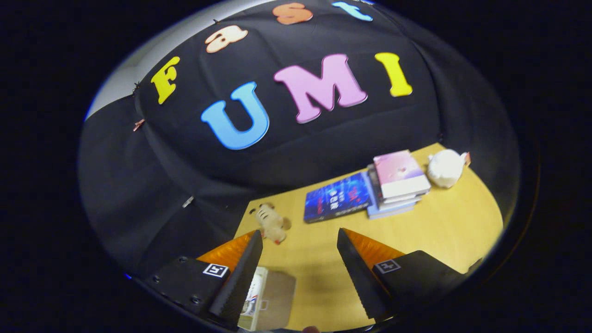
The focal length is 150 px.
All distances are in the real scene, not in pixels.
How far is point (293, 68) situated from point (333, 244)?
2.597ft

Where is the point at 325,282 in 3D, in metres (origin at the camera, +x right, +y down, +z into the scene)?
(0.074, 0.368, 0.326)

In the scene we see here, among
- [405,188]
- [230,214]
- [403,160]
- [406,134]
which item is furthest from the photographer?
[230,214]

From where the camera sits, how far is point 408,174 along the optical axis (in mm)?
436

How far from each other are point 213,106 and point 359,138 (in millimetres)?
757

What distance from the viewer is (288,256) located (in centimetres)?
46.7

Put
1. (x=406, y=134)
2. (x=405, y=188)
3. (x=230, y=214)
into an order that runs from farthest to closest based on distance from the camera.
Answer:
(x=230, y=214)
(x=406, y=134)
(x=405, y=188)

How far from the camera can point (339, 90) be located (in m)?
0.546

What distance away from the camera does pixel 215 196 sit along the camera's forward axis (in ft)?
3.173

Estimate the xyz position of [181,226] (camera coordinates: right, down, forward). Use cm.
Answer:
(-77.3, 40.4, 69.6)

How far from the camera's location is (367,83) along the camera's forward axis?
0.513 meters

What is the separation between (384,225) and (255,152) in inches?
27.42

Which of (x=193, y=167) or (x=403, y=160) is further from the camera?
(x=193, y=167)

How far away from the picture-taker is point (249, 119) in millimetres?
656

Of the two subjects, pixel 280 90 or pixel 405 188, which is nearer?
pixel 405 188

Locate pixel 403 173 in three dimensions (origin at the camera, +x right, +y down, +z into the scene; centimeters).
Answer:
(37.3, 0.2, 45.4)

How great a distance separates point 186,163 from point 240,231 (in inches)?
26.21

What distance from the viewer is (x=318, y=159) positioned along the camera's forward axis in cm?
76.2

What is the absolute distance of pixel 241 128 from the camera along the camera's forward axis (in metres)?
0.690

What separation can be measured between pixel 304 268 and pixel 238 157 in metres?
0.701

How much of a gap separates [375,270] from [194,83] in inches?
39.41

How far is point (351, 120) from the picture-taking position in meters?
0.625

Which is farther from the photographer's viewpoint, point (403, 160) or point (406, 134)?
point (406, 134)
